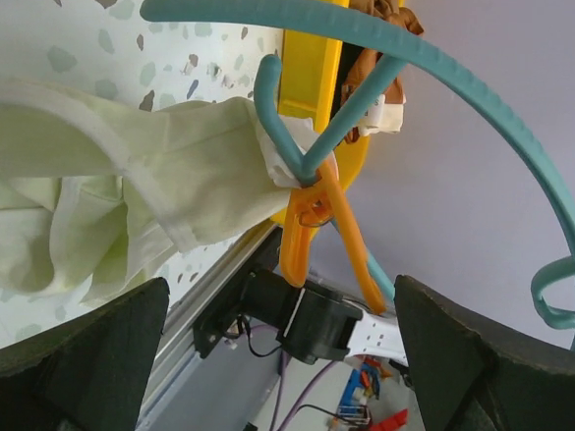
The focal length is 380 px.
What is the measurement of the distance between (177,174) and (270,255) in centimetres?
40.3

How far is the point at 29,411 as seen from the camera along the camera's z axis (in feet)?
0.23

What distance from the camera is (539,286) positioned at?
0.18 metres

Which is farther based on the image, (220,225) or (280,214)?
(280,214)

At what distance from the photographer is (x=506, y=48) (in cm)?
49.1

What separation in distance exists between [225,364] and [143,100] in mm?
422

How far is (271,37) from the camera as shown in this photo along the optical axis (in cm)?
35.8

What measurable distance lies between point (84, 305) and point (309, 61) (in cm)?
28.4

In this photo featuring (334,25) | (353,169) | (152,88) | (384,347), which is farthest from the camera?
(353,169)

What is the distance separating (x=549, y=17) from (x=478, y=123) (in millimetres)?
153

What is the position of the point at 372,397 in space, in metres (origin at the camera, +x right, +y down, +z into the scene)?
(0.573, 1.233, 2.559)

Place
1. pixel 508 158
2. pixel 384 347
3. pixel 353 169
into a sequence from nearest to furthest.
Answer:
pixel 384 347, pixel 508 158, pixel 353 169

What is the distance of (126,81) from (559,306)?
2.410 feet

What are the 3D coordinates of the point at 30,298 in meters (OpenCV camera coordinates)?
(-0.144, 0.047, 0.219)

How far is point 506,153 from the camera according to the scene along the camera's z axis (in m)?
0.56

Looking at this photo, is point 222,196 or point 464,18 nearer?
point 222,196

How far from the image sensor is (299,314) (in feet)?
1.45

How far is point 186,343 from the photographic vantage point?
0.42m

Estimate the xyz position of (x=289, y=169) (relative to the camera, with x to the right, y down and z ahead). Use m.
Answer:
(0.001, -0.017, 0.140)

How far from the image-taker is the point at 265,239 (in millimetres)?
526

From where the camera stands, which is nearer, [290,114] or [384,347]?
[290,114]

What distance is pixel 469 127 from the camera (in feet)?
1.85

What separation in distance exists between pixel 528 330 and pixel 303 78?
2.096ft
